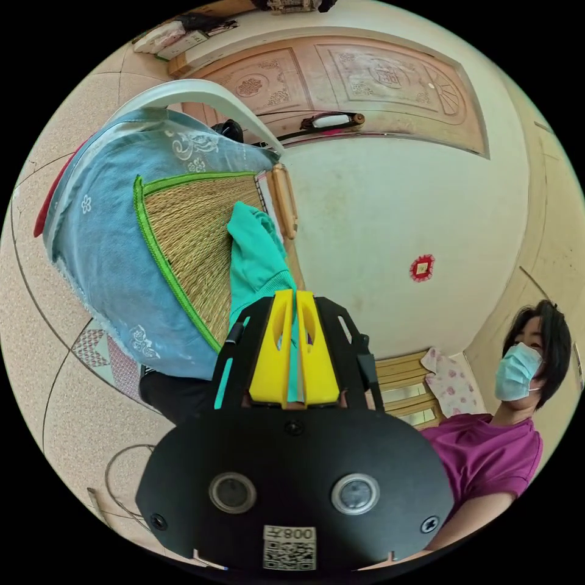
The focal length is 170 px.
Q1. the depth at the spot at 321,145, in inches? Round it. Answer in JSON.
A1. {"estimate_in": 35}

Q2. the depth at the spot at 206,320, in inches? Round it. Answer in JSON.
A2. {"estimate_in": 12}

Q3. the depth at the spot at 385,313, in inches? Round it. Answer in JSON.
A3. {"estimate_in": 71}

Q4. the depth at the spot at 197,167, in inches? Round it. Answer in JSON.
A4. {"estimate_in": 11}

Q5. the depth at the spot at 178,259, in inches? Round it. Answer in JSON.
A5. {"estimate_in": 9}

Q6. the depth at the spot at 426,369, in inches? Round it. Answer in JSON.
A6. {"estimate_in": 78}

